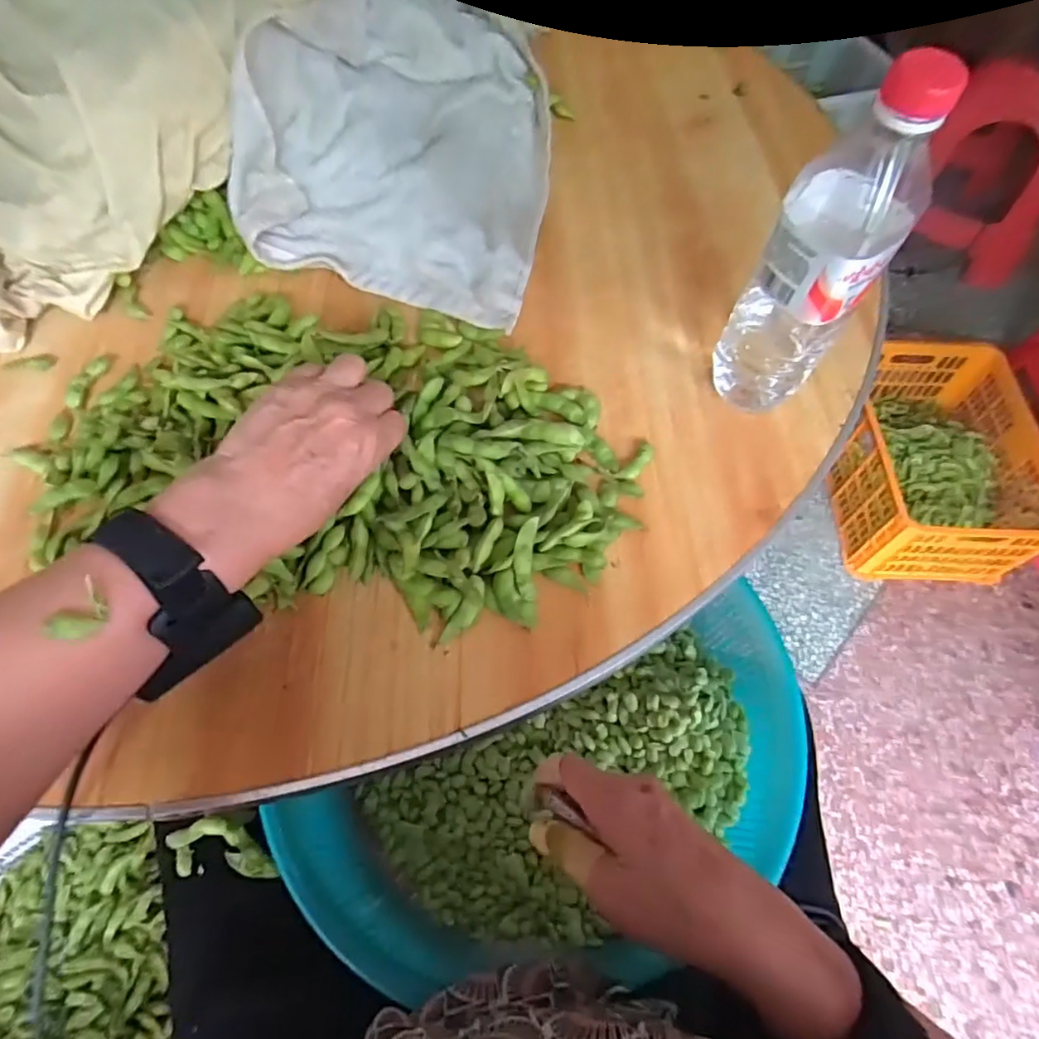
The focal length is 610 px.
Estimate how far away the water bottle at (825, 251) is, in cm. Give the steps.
Edge pixels: (957, 57), (719, 396)
Actual span: about 25.2 cm
Span in pixels = sqrt((957 - 719)^2 + (396 - 57)^2) = 414 px
Depth = focal length * actual span / span in pixels = 610 * 25.2 / 414 = 37.1 cm
